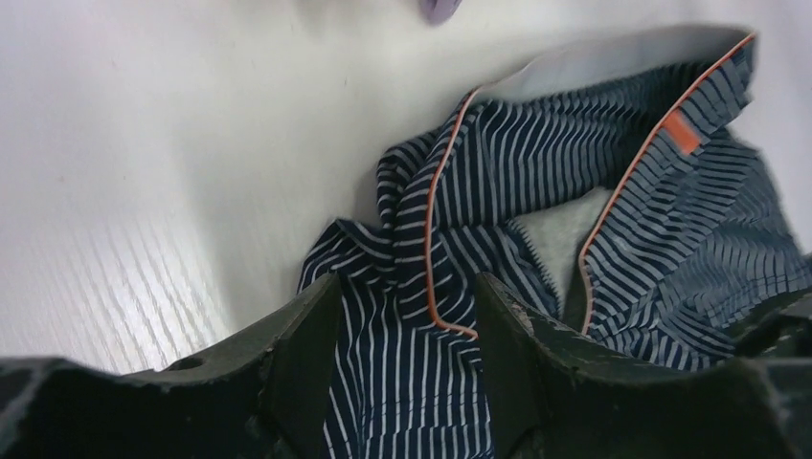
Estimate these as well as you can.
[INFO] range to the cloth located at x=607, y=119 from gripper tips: 16.7 centimeters.
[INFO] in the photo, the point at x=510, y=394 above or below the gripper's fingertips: Below.
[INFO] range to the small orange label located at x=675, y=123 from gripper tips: 18.8 centimeters.
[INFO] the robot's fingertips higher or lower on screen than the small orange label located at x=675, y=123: Lower.
